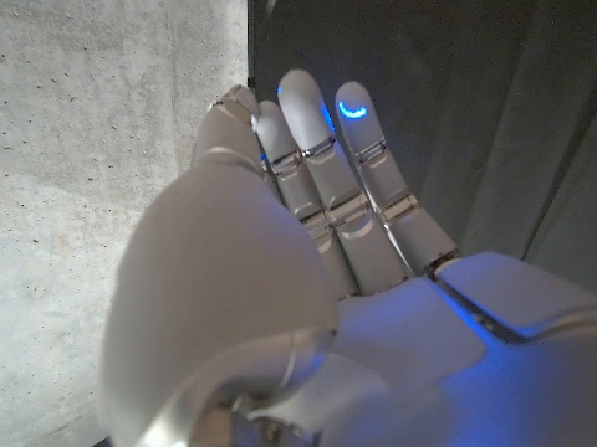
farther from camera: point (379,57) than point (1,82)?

no

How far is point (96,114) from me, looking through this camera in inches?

27.2 inches from the camera.

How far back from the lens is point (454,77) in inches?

That's 16.1 inches.

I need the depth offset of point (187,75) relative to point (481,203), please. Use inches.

15.2 inches behind.

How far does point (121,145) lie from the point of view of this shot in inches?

It's about 29.4 inches away.

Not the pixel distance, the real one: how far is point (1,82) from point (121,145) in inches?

8.8 inches or so.

